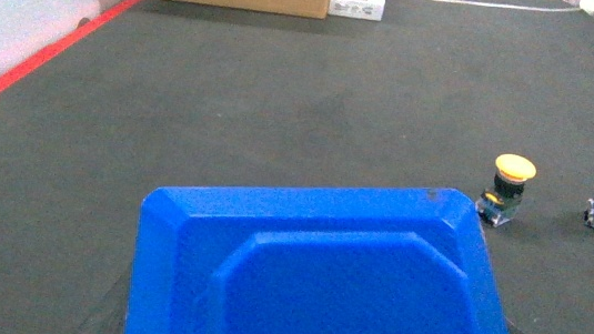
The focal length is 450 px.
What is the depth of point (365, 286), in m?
0.063
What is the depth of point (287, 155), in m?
0.625
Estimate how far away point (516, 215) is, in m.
0.533
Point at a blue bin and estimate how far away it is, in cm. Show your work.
Location: (316, 299)
Opposite edges: (130, 292), (497, 292)
Apparent size = 497 − 130 = 367 px
Physical size ≈ 5.5 cm
Distance = focal length × physical size / apparent size = 450 × 5.5 / 367 = 6.7 cm
